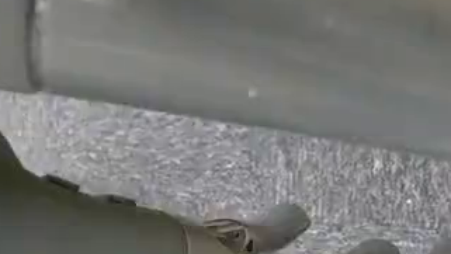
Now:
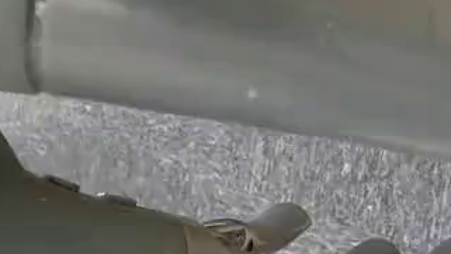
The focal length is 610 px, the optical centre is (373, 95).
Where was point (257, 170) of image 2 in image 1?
[281, 185]
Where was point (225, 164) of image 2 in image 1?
[246, 186]
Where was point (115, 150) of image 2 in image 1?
[126, 193]
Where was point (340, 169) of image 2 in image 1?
[371, 165]
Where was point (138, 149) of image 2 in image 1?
[150, 187]
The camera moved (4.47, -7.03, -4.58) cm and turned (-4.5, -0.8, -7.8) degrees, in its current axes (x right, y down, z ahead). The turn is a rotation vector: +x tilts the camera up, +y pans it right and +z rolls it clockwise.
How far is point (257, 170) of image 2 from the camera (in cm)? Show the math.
Match in image 1: (281, 185)
Lens distortion: small
Corrected for the turn = (281, 185) rotated by (4.5, 0.8, 7.8) degrees = (282, 124)
Parallax in y = 124 - 170 = -46 px
Pixels from centre = 124 - 95 = 29 px
Depth = (focal length · move down - pixels from centre · move ahead) / parallax = (610 · (-7.03) - 29 · (-4.58)) / (-46) = (-4288.3 - (-132.82)) / (-46) = -4155.48 / (-46) = 90.3 cm
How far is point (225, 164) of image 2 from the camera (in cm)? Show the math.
Match in image 1: (246, 186)
Lens distortion: small
Corrected for the turn = (246, 186) rotated by (4.5, 0.8, 7.8) degrees = (248, 120)
Parallax in y = 120 - 164 = -44 px
Pixels from centre = 120 - 95 = 25 px
Depth = (focal length · move down - pixels from centre · move ahead) / parallax = (610 · (-7.03) - 25 · (-4.58)) / (-44) = (-4288.3 - (-114.5)) / (-44) = -4173.8 / (-44) = 94.9 cm
